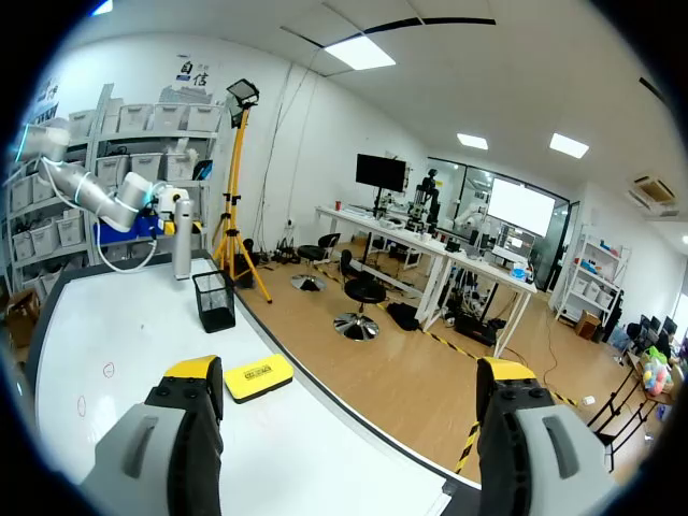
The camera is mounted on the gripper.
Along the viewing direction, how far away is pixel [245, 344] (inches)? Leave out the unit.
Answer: 15.0
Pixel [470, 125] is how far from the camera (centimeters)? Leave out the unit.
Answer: 300.8
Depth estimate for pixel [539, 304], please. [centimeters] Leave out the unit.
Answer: 311.8
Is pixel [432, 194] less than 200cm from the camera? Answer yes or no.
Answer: No
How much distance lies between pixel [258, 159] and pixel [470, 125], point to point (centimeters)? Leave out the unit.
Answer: 346.1
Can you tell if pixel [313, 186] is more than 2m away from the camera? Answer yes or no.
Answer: Yes
